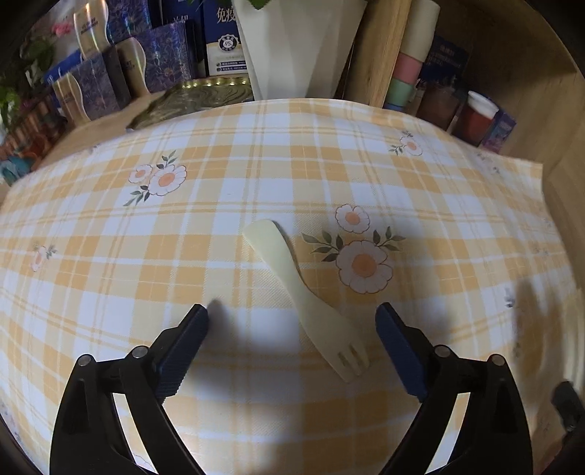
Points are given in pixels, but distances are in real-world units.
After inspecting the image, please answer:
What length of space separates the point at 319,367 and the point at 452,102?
17.48 inches

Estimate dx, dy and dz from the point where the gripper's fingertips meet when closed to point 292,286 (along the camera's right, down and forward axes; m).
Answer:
(0.001, -0.009, 0.000)

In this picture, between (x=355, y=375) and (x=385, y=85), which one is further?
(x=385, y=85)

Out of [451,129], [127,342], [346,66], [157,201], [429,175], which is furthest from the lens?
[451,129]

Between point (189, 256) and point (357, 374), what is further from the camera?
point (189, 256)

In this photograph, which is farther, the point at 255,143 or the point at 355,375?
the point at 255,143

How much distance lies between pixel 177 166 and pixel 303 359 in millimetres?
187

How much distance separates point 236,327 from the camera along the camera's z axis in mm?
116

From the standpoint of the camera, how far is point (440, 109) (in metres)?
0.278

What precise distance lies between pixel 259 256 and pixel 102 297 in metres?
0.120

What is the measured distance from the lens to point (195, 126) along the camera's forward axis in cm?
21.4

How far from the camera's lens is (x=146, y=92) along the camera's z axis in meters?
0.352

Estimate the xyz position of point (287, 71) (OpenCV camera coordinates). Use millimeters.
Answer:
(-4, -210, 218)

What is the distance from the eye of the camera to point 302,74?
0.221 meters

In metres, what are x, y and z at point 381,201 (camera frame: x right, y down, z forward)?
(0.074, -0.034, 0.172)

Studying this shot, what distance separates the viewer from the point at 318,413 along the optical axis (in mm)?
93

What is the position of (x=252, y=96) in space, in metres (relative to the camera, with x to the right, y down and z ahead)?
(-0.064, -0.247, 0.318)

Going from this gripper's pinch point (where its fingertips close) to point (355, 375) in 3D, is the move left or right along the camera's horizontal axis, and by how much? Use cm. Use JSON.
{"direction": "right", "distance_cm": 3.6}

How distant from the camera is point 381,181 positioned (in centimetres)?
18.5

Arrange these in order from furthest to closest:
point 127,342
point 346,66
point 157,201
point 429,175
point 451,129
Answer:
point 451,129 > point 346,66 > point 429,175 > point 157,201 > point 127,342

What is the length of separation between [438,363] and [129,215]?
21.8cm

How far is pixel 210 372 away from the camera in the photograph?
0.333 feet

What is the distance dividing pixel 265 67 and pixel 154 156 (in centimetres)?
17.2

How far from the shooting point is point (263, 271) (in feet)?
0.441

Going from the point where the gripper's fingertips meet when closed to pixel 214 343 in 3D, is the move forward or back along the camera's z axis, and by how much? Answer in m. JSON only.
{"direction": "back", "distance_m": 0.020}

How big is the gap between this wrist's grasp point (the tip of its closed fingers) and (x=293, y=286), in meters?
0.009

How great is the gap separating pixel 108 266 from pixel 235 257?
10.2cm
